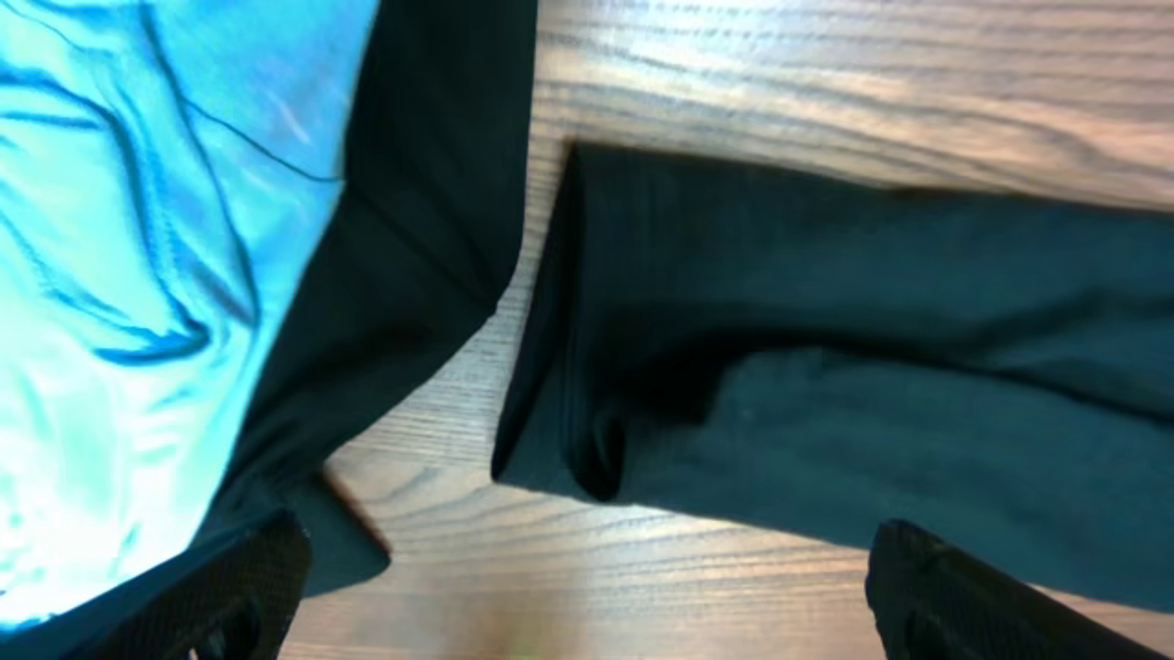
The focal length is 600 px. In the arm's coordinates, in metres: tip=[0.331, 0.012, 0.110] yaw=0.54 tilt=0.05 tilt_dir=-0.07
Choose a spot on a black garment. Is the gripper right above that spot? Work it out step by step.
Black garment: pixel (833, 356)
Spot straight below the gripper: (573, 268)
Offset right in the picture ≈ 0.095 m
Offset up in the picture ≈ -0.034 m
Picture right, in the arm's axes = (cos(yaw), sin(yaw)) = (cos(0.54), sin(0.54)) = (0.858, 0.514)
Picture up, in the arm's axes = (-sin(yaw), cos(yaw)) = (-0.514, 0.858)
Move = offset right · picture right + offset up · picture up = 0.095 · (0.858, 0.514) + (-0.034) · (-0.514, 0.858) = (0.099, 0.020) m
New position = tip + move = (0.331, 0.012) + (0.099, 0.020) = (0.430, 0.032) m
Distance to move = √(0.099² + 0.020²) = 0.101 m
Lined up (within 0.02 m)? 0.101 ≥ 0.02, so no
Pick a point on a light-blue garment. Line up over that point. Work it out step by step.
Light-blue garment: pixel (177, 98)
Spot straight below the gripper: (573, 268)
Offset right in the picture ≈ -0.103 m
Offset up in the picture ≈ 0.056 m
Picture right, in the arm's axes = (cos(yaw), sin(yaw)) = (cos(0.54), sin(0.54)) = (0.858, 0.514)
Picture up, in the arm's axes = (-sin(yaw), cos(yaw)) = (-0.514, 0.858)
Move = offset right · picture right + offset up · picture up = -0.103 · (0.858, 0.514) + 0.056 · (-0.514, 0.858) = (-0.117, -0.005) m
New position = tip + move = (0.331, 0.012) + (-0.117, -0.005) = (0.214, 0.007) m
Distance to move = √((-0.117)² + (-0.005)²) = 0.117 m
Lined up to begin with (within 0.02 m)? 0.117 ≥ 0.02, so no
